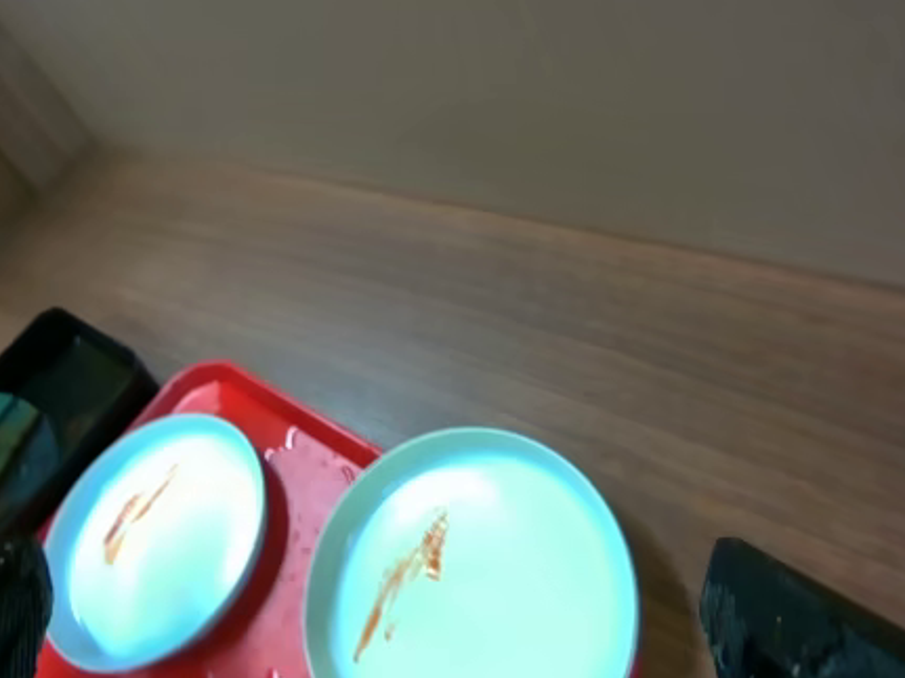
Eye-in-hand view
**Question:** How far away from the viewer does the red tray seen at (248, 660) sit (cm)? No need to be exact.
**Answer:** Around 41 centimeters.

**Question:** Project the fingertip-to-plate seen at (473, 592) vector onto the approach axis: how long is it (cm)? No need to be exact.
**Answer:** Around 20 centimeters.

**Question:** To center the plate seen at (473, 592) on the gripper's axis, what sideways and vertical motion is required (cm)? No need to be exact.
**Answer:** 5 centimeters to the right; 22 centimeters down.

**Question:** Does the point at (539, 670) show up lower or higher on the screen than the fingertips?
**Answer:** Lower.

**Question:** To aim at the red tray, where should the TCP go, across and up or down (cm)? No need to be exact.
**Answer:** 8 centimeters to the left; 29 centimeters down.

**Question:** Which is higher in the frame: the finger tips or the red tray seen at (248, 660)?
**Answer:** The finger tips.

